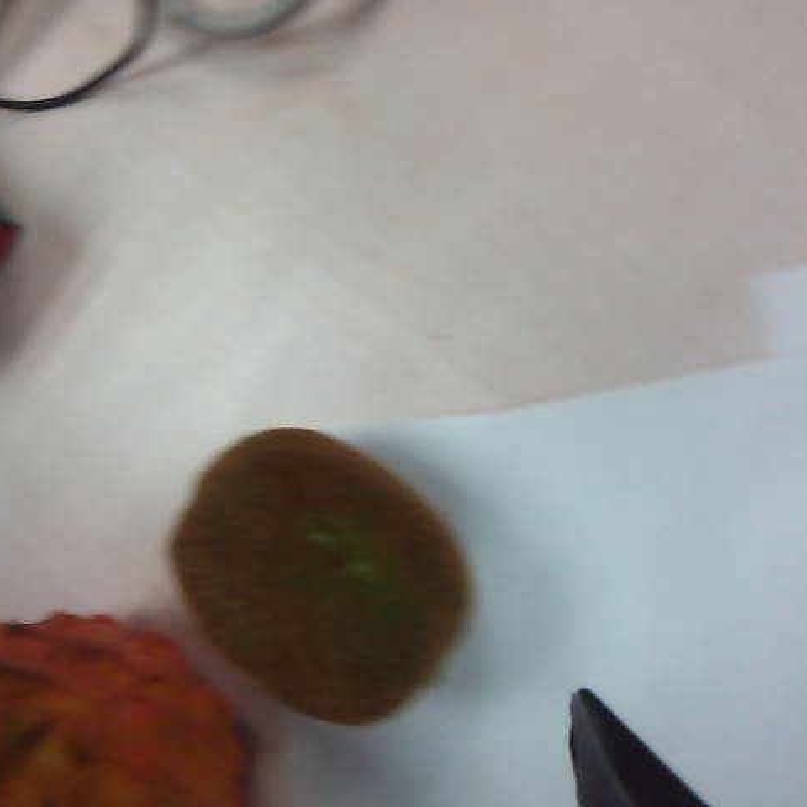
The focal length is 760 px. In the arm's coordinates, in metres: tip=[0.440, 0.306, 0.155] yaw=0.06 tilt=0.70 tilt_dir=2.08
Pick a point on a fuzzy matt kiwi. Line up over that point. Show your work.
Fuzzy matt kiwi: pixel (323, 572)
Going straight down, the gripper lands at: (414, 604)
Gap right in the image ≈ -0.019 m
Gap up in the image ≈ 0.005 m
Image right, in the arm's axes = (cos(yaw), sin(yaw)) = (cos(0.06), sin(0.06)) = (0.998, 0.060)
Image up, in the arm's axes = (-sin(yaw), cos(yaw)) = (-0.060, 0.998)
Move = gap right × image right + gap up × image up = -0.019 × (0.998, 0.060) + 0.005 × (-0.060, 0.998) = (-0.019, 0.004) m
New position = tip + move = (0.440, 0.306) + (-0.019, 0.004) = (0.421, 0.310) m
Length of the move = √((-0.019)² + 0.004²) = 0.019 m
Already lined up (within 0.02 m)? 0.019 < 0.02, so yes
